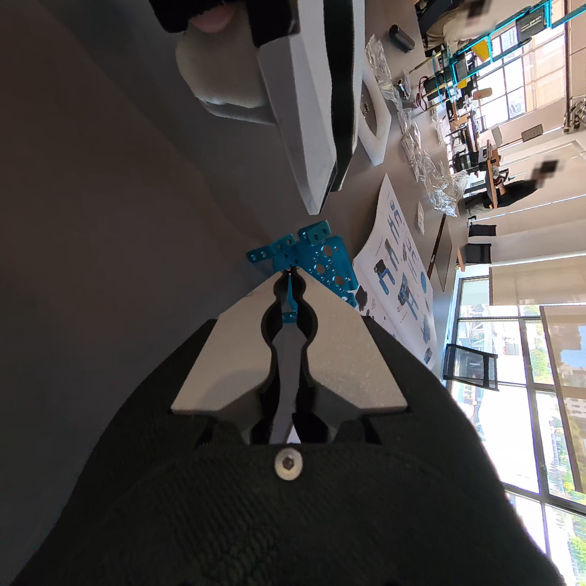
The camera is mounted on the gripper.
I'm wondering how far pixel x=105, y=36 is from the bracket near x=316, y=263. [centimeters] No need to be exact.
approximately 15 centimeters

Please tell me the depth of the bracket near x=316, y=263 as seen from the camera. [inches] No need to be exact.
approximately 6 inches

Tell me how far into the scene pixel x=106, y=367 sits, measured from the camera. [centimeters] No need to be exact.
approximately 11 centimeters

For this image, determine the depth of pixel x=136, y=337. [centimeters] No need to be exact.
approximately 12 centimeters

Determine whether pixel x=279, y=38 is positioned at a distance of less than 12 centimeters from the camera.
yes

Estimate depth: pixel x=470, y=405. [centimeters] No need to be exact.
approximately 322 centimeters

